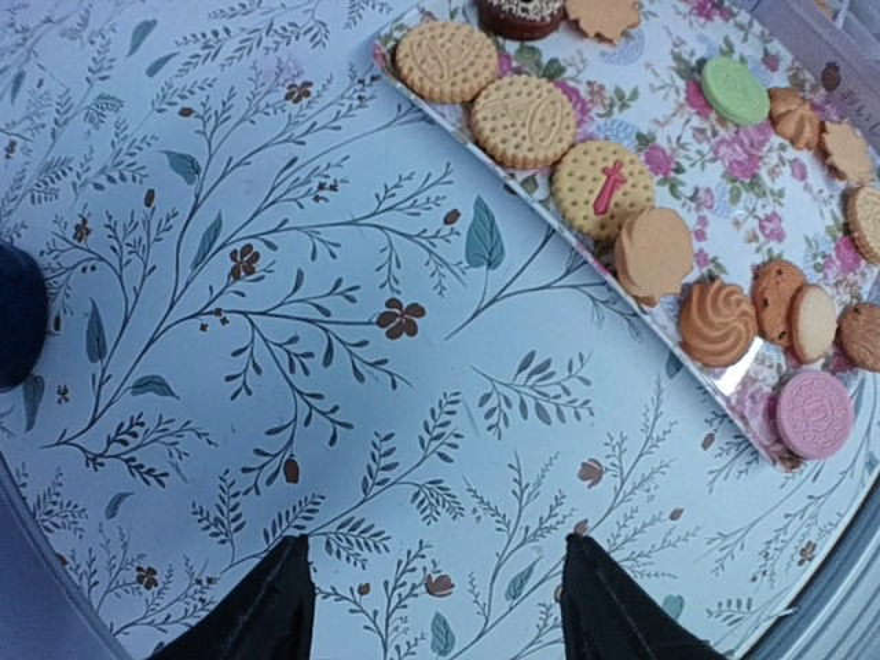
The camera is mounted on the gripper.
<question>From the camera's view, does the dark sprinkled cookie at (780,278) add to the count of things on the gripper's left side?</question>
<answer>No.</answer>
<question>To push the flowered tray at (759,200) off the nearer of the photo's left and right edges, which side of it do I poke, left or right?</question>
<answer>Left.</answer>
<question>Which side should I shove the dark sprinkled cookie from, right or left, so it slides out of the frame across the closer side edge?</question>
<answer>Left.</answer>
